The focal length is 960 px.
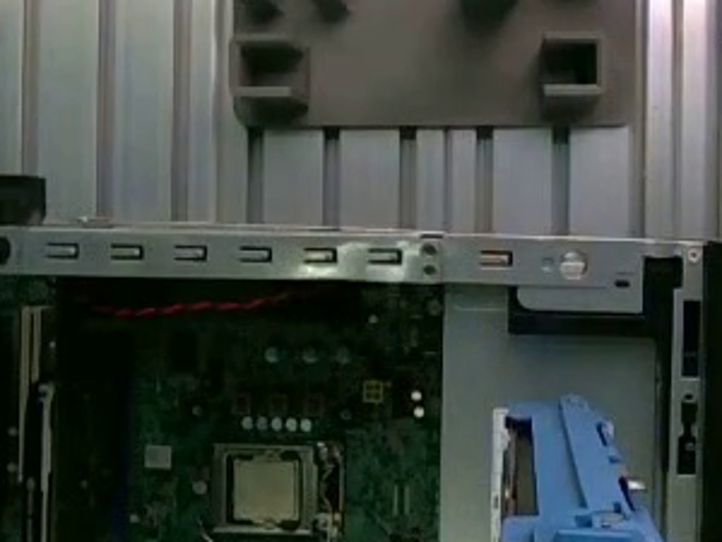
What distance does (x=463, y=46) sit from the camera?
0.480 m

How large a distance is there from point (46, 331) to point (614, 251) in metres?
0.309

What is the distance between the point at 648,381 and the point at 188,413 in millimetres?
254

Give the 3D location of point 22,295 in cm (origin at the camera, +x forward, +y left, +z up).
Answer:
(51.0, 16.6, -1.1)

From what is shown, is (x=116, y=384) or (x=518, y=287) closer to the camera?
(x=518, y=287)

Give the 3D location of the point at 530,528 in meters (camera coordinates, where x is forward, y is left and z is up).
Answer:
(0.151, -0.027, -0.041)

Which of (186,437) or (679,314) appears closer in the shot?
(679,314)

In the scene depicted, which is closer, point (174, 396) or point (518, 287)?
point (518, 287)

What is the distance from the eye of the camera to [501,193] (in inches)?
19.12

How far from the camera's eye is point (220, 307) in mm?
345

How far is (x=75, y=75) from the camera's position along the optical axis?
1.702 feet

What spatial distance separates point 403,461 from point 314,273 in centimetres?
18.4

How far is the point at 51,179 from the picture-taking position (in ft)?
1.713

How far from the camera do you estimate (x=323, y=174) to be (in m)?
0.499

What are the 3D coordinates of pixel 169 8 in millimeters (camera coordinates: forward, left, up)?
(510, 97, 136)

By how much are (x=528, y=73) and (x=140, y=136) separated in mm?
203

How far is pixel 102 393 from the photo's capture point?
0.477m

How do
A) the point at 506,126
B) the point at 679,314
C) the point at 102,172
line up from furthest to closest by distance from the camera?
the point at 102,172 > the point at 506,126 > the point at 679,314

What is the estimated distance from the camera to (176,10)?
0.510 metres

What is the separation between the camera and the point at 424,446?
483 millimetres

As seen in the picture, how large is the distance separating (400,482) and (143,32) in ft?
0.874

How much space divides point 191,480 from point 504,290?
0.767ft

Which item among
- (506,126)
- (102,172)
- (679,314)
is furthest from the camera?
(102,172)
